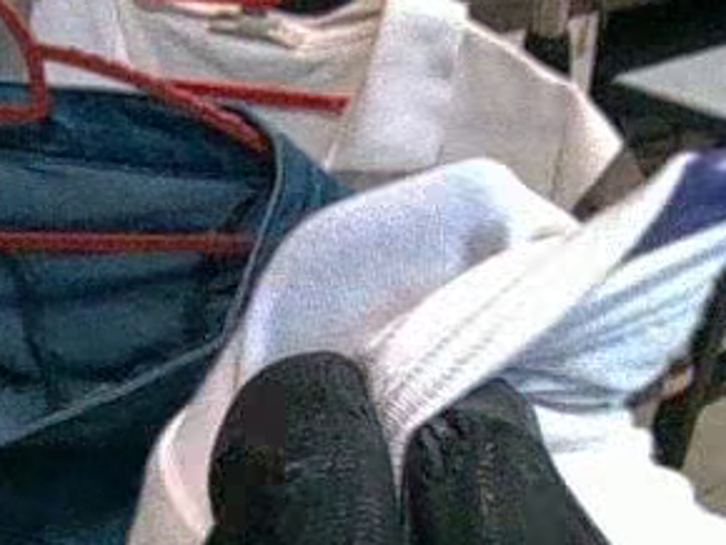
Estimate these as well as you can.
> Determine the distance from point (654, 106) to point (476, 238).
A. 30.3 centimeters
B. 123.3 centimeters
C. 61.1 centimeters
C. 61.1 centimeters
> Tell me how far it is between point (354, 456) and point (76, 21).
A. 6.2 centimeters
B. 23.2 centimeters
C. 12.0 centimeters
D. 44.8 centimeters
D. 44.8 centimeters
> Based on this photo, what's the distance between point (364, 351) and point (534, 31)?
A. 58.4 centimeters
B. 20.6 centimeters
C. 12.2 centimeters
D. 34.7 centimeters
A. 58.4 centimeters
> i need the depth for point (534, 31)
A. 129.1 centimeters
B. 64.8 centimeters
B. 64.8 centimeters
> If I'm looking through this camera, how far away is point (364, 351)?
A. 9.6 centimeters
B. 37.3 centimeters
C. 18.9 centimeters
A. 9.6 centimeters
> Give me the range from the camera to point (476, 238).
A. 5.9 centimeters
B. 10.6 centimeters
B. 10.6 centimeters
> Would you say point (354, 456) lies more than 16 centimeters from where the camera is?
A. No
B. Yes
A. No
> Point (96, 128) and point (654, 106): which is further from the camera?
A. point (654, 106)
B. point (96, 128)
A. point (654, 106)
